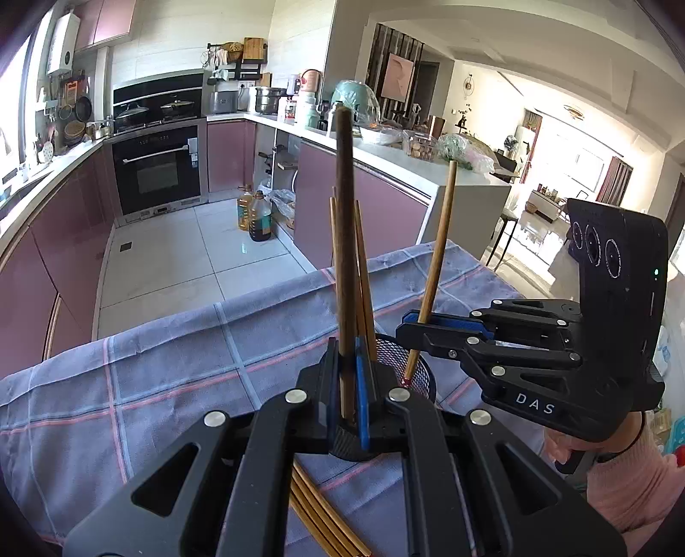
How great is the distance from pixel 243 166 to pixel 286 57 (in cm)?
105.2

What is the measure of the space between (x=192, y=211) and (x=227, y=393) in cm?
213.6

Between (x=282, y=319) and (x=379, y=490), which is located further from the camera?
(x=282, y=319)

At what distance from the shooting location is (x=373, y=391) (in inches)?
3.16

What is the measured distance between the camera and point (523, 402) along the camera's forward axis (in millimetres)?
85

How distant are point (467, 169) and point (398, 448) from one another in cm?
112.9

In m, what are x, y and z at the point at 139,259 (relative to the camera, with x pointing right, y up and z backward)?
(-1.375, 0.119, -1.359)

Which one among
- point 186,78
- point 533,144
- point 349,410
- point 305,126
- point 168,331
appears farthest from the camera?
point 533,144

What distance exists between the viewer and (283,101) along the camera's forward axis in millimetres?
1497

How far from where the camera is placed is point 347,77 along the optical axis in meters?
1.390

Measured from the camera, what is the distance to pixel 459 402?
255mm

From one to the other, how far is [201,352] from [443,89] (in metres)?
4.695

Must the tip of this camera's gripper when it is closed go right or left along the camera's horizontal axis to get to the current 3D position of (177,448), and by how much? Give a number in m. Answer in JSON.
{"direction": "left", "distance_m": 0.045}

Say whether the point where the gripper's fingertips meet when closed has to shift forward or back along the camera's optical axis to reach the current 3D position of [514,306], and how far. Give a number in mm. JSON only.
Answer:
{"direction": "forward", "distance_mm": 24}

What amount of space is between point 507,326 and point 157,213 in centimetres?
240.3

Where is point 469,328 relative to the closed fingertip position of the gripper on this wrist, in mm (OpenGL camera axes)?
(75, 4, -13)

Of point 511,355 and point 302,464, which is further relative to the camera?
point 302,464

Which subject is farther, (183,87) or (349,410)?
(183,87)

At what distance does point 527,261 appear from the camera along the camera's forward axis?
2667mm

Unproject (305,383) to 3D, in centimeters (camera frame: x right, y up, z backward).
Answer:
(-1.4, -3.8, -8.8)

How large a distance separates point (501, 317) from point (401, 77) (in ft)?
12.545

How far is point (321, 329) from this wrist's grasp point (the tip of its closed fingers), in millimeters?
187

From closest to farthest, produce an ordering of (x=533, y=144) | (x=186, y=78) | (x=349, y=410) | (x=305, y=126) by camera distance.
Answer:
(x=349, y=410), (x=305, y=126), (x=186, y=78), (x=533, y=144)

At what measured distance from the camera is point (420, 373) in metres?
0.189

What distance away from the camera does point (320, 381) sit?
87 mm

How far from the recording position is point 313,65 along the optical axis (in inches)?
53.06

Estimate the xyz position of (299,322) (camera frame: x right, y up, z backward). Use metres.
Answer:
(-0.056, -0.056, -0.315)
